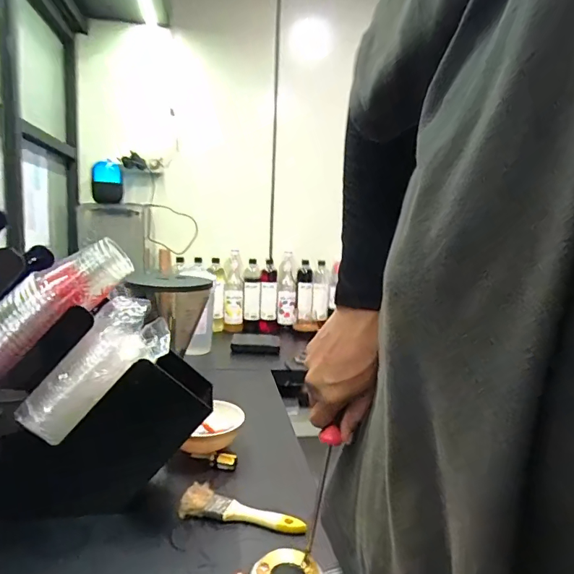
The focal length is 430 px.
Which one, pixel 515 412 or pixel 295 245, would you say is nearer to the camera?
pixel 515 412

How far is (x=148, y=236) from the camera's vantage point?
4.884 ft

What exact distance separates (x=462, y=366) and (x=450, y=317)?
0.079 ft

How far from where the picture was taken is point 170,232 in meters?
1.490

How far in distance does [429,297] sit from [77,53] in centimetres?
158.5

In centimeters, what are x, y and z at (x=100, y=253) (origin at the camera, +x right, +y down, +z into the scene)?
(-24.8, -4.5, 57.2)

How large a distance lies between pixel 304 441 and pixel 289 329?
0.458 meters

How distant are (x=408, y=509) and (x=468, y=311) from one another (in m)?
0.156

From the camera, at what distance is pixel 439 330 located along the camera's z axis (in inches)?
8.59

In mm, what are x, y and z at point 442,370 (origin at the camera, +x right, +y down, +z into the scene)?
(80, 43, 221)

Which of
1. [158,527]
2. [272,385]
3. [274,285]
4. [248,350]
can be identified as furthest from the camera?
[274,285]

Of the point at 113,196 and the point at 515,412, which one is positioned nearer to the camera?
the point at 515,412

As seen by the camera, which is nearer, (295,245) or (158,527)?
(158,527)

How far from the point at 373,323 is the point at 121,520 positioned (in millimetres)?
434

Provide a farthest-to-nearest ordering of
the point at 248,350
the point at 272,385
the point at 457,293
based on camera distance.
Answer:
the point at 248,350 > the point at 272,385 > the point at 457,293

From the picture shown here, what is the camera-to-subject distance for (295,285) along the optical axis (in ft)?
5.853

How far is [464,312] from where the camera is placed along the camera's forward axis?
0.205m

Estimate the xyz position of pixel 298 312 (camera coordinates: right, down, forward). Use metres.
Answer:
(0.048, 0.103, 1.733)

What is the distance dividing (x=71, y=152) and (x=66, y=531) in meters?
1.216

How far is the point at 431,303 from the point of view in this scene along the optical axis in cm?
22.1

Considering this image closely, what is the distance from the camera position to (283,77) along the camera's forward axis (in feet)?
6.339

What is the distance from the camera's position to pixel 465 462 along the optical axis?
216mm

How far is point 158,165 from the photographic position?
60.53 inches
